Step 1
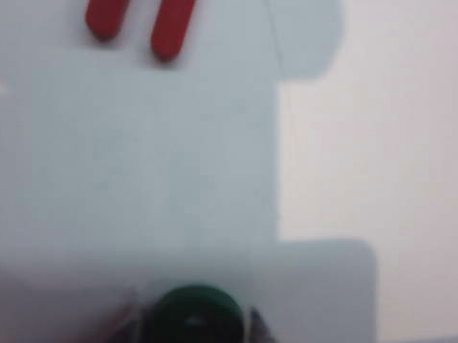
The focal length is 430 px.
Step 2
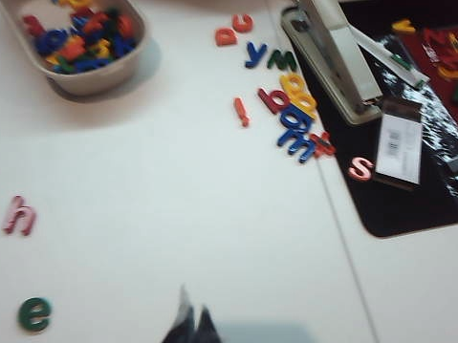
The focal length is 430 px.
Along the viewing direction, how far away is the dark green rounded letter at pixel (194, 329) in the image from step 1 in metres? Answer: 0.101
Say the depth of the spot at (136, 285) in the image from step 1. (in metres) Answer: 0.103
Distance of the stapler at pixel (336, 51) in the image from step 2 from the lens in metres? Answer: 0.416
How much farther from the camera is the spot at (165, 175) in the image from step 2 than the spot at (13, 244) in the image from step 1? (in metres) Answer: 0.293
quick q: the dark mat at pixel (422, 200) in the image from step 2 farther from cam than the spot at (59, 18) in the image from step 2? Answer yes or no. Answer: no
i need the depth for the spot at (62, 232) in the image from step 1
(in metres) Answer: 0.099
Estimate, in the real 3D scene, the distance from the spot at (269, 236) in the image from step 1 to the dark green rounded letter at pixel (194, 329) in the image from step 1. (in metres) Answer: 0.027
